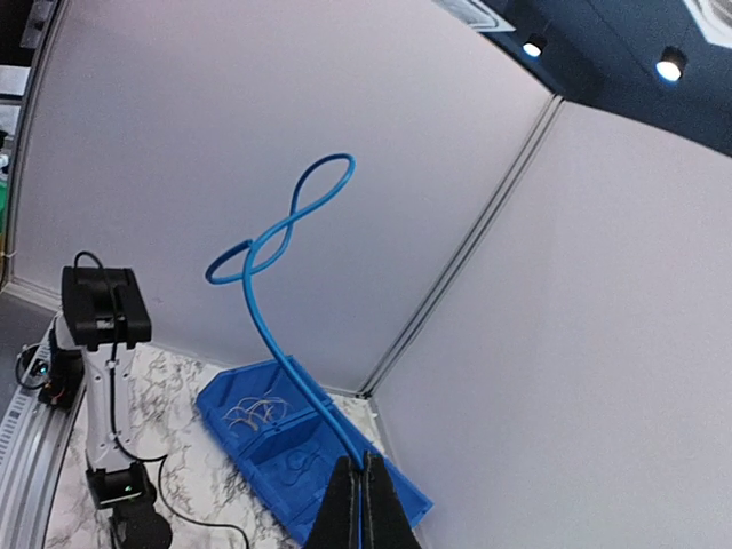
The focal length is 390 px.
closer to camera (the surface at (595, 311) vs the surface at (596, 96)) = the surface at (595, 311)
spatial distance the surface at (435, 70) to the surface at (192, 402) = 86.4 cm
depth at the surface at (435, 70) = 74.2 cm
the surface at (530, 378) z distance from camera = 67.9 cm
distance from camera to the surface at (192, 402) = 75.6 cm
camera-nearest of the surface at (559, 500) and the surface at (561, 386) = the surface at (559, 500)
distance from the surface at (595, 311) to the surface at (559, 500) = 33.1 cm
